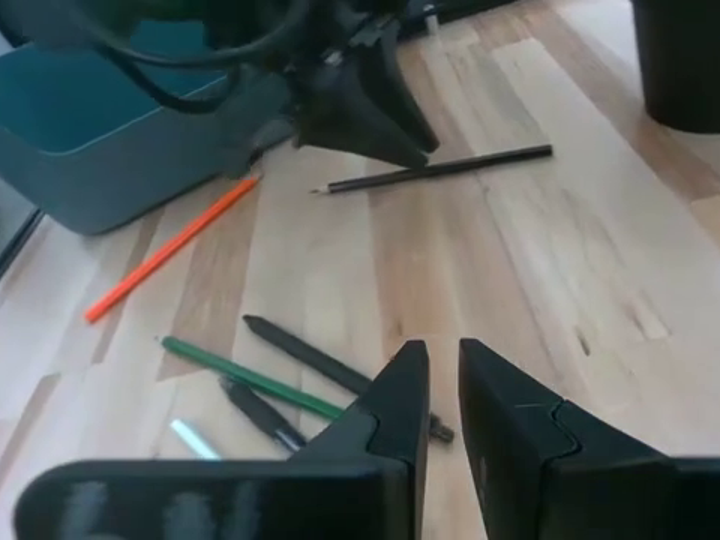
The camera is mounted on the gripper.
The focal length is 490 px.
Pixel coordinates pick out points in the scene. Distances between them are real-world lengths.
Operator: How far is the point at (497, 510) to the point at (300, 192)? Roughly is fine. Write numbers in words.
Robot: thirty-two centimetres
Operator: Depth of the point at (162, 174) from the viewer? Roughly is fine. Write numbers in words.
Robot: forty-one centimetres
Operator: For this image, determine the depth of the point at (713, 168). Roughly is fine. Write numbers in words.
Robot: twenty-seven centimetres
Operator: Work out how far the point at (689, 231) is from the camera's viewpoint. Roughly is fine. Write numbers in words.
Robot: twenty-four centimetres
Operator: Next: the point at (437, 197) or the point at (300, 192), which is closer to the camera?
Robot: the point at (437, 197)
Operator: Is the point at (372, 48) nearer to the point the photo was taken from than the point at (497, 510)? Answer yes or no.
Robot: no
Operator: I'm wondering how far the point at (689, 231) is from the point at (437, 197). Roughly is fine. Write numbers in words.
Robot: fifteen centimetres
